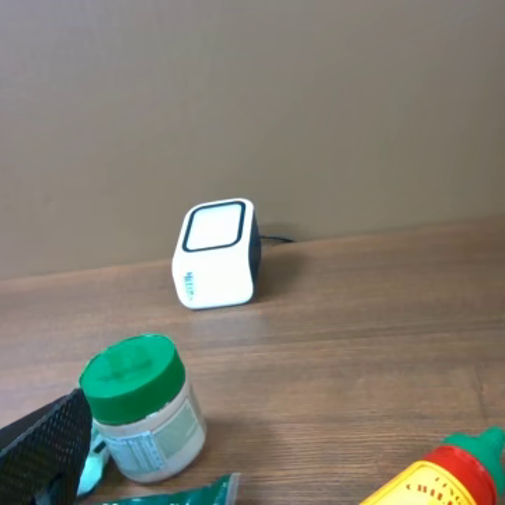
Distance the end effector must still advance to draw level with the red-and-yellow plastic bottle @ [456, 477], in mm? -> 87 millimeters.
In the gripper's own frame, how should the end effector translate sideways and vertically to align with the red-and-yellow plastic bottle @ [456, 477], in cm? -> 7.3 centimeters to the right, then 12.5 centimeters down.
